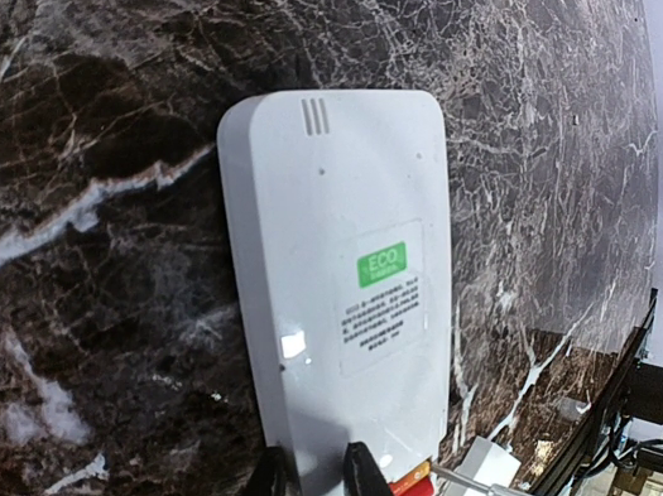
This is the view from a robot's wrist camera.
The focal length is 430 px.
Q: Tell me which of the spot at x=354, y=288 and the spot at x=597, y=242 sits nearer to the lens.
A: the spot at x=354, y=288
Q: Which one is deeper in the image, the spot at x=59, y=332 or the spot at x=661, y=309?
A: the spot at x=661, y=309
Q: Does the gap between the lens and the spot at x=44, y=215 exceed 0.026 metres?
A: yes
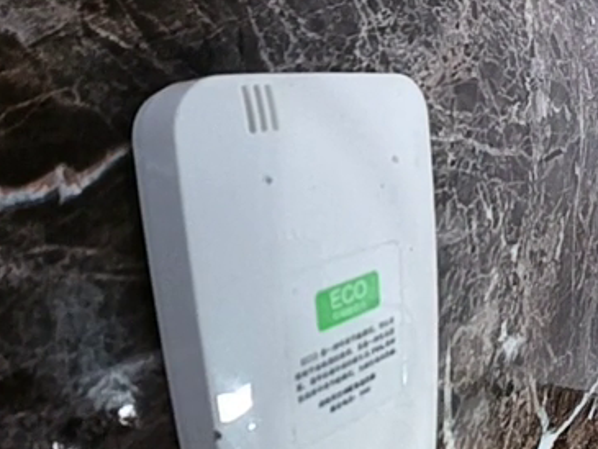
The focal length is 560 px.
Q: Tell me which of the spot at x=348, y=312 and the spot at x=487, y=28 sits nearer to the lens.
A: the spot at x=348, y=312
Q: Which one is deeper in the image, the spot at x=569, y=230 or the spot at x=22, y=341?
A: the spot at x=569, y=230
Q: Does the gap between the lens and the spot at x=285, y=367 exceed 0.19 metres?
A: no
